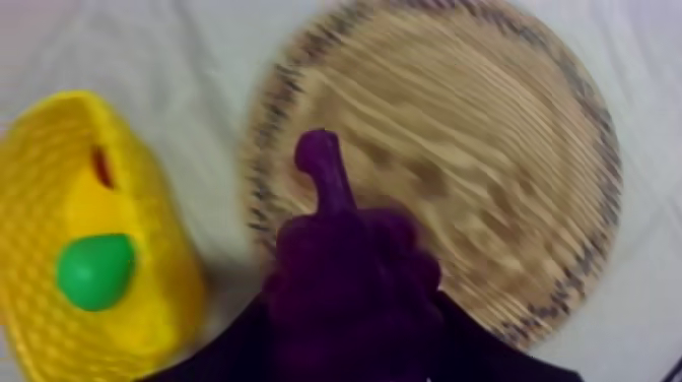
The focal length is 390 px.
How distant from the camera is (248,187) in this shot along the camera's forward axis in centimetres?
33.2

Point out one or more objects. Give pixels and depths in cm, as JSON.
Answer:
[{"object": "green fruit", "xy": [93, 270], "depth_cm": 28.6}]

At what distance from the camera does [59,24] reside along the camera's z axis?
0.376 metres

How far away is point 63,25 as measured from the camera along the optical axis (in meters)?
0.375

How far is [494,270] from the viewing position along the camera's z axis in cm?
29.7

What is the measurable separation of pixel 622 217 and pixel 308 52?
1.038 ft

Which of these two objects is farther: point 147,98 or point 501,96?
point 147,98

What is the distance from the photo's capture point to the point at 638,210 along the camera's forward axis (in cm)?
27.7

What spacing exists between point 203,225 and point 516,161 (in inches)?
10.78

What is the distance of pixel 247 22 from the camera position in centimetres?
34.4

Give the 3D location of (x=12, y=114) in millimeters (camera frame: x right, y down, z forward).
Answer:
(-441, -108, 383)

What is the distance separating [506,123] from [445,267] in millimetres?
130

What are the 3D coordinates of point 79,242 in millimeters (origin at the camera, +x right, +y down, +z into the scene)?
(-233, 43, 293)

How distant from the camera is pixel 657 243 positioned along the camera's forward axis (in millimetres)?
272

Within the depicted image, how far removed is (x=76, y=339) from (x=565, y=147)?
463mm

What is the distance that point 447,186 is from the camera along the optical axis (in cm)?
30.8

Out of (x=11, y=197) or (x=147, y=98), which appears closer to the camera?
(x=11, y=197)
